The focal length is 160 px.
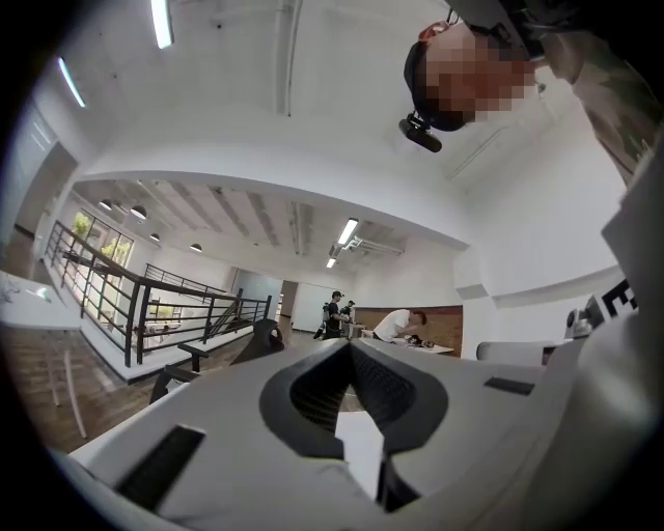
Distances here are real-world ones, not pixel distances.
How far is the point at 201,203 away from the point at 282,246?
3151 mm

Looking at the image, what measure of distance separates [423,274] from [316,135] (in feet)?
9.421

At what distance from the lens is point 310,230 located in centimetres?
468.6

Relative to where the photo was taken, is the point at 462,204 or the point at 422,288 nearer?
the point at 462,204

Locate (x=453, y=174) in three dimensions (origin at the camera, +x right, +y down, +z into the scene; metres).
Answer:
(1.631, -1.246, 1.737)

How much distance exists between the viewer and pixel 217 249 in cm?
507.7

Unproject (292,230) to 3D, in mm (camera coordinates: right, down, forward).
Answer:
(-1395, -973, 4575)

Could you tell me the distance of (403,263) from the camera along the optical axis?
11.658ft

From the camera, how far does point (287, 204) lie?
340.5cm

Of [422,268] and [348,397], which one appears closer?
[348,397]

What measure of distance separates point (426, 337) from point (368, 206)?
2420 mm

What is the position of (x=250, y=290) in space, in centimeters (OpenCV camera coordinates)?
(-325.0, 104.6, 531.5)

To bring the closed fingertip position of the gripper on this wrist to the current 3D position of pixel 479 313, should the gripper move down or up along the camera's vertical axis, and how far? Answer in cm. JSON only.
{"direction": "down", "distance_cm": 57.9}

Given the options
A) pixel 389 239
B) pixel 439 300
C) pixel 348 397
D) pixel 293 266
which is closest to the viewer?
pixel 348 397

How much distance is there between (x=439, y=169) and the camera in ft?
6.193

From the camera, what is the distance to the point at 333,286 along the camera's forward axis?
19.278ft

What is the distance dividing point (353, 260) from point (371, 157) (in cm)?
426.9

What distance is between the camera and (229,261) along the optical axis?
5119 millimetres

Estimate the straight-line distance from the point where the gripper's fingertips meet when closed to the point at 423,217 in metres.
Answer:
1.783

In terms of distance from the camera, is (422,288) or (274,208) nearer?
(422,288)

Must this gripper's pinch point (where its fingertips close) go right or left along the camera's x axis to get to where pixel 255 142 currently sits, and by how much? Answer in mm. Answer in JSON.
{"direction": "left", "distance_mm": 917}

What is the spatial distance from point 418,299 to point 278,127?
11.624 feet

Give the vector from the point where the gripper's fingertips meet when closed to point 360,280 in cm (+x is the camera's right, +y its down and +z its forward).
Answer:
(84.5, 62.5, 578.9)

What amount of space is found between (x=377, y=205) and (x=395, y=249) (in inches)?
92.82

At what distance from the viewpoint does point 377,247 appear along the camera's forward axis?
3.638 meters

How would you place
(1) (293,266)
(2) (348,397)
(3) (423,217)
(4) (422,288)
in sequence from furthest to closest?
(1) (293,266)
(4) (422,288)
(2) (348,397)
(3) (423,217)

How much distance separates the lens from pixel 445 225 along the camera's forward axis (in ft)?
5.228
